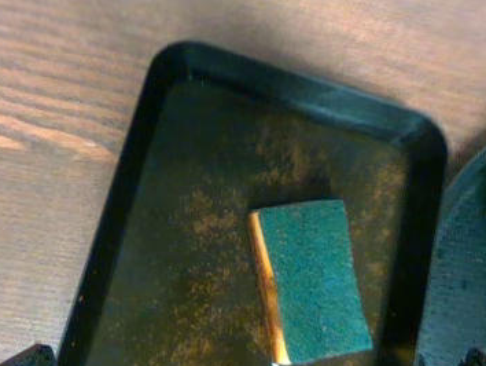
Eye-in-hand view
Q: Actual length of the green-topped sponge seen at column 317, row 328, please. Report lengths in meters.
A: 0.086 meters
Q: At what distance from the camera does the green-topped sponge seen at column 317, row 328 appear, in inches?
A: 9.7 inches
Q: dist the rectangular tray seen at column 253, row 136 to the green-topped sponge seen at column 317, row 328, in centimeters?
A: 12.7 centimeters
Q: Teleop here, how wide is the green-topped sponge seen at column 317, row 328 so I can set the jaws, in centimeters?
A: 5.2 centimeters
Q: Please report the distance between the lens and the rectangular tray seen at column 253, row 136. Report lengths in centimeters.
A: 29.2 centimeters
